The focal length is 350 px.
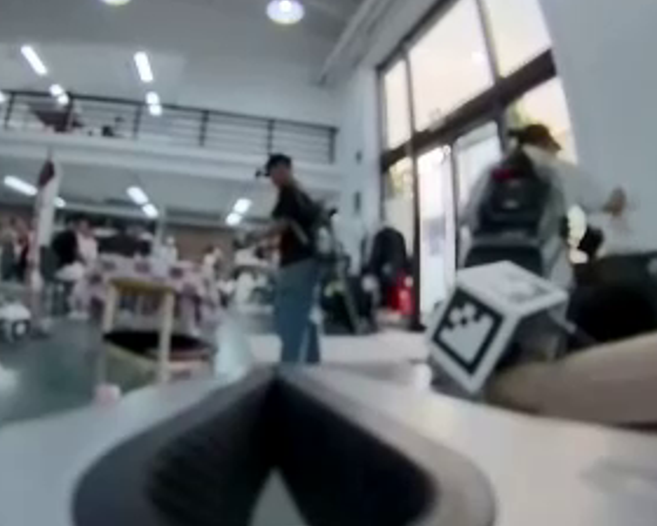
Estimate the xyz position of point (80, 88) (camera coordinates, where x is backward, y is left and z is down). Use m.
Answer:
(-5.627, 5.155, -3.549)

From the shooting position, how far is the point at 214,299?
1.736m

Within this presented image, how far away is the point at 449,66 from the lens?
3975mm

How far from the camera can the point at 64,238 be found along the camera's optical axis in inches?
133.86

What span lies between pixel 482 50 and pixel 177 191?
5.784 metres

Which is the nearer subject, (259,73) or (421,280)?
(421,280)

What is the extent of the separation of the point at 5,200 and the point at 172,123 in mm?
4102

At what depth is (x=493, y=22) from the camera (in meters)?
3.187

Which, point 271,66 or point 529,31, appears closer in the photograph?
point 529,31

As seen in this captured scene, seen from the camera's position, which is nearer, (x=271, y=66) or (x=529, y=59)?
(x=529, y=59)

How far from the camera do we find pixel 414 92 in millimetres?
4705

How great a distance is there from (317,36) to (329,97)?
4.327 ft

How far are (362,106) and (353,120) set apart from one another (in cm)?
37.1

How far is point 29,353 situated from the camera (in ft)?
6.362

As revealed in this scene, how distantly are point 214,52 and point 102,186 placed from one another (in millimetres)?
3472

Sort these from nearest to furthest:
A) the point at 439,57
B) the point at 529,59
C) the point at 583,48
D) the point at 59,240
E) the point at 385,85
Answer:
the point at 583,48 < the point at 529,59 < the point at 59,240 < the point at 439,57 < the point at 385,85

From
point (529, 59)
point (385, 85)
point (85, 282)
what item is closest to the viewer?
point (85, 282)

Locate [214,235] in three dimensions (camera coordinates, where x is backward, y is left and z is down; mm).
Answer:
(-7437, 2480, -550)

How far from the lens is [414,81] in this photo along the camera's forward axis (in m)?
4.711

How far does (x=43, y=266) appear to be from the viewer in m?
3.109

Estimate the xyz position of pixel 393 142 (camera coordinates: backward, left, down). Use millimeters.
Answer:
(-5399, -1065, -1887)

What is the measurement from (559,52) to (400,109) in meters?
3.130

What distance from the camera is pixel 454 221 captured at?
4116mm
